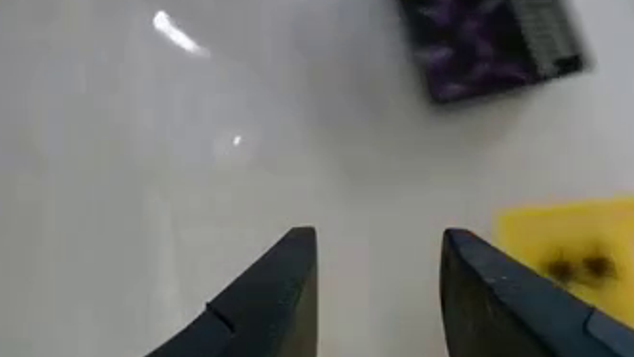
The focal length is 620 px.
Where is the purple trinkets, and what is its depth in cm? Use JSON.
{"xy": [463, 20], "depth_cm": 47.8}
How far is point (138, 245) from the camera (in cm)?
42.5
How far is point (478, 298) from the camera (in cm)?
8.6
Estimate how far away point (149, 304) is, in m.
0.412
